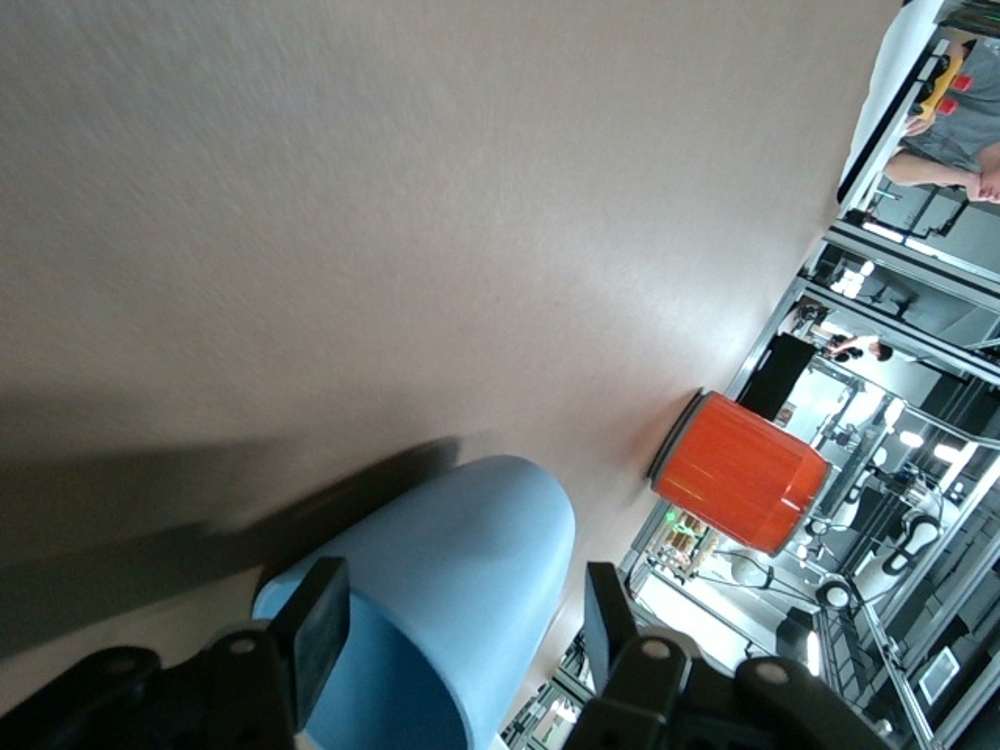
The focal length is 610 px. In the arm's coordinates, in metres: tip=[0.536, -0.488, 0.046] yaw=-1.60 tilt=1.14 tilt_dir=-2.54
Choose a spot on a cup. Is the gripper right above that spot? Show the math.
Cup: pixel (455, 564)
Spot straight below the gripper: (456, 602)
Gap right in the image ≈ 0.009 m
Gap up in the image ≈ -0.003 m
Image right, in the arm's axes = (cos(yaw), sin(yaw)) = (cos(-1.60), sin(-1.60)) = (-0.029, -1.000)
Image up, in the arm's axes = (-sin(yaw), cos(yaw)) = (1.000, -0.029)
Move = gap right × image right + gap up × image up = 0.009 × (-0.029, -1.000) + (-0.003) × (1.000, -0.029) = (-0.003, -0.009) m
Goal = tip + move = (0.536, -0.488) + (-0.003, -0.009) = (0.533, -0.497) m
Length of the move = √((-0.003)² + (-0.009)²) = 0.009 m
Lined up (within 0.02 m)? 0.009 < 0.02, so yes
